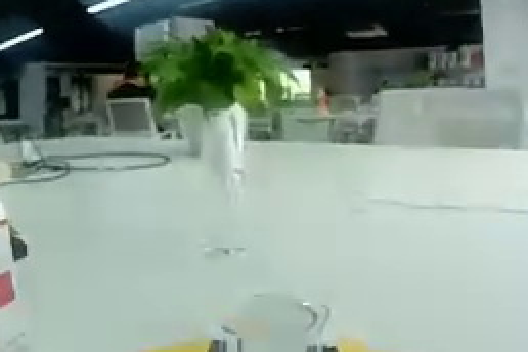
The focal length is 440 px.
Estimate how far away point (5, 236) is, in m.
0.16
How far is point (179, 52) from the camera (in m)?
0.96
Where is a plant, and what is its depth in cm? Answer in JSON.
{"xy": [213, 72], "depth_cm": 95.4}
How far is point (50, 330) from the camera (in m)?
0.21
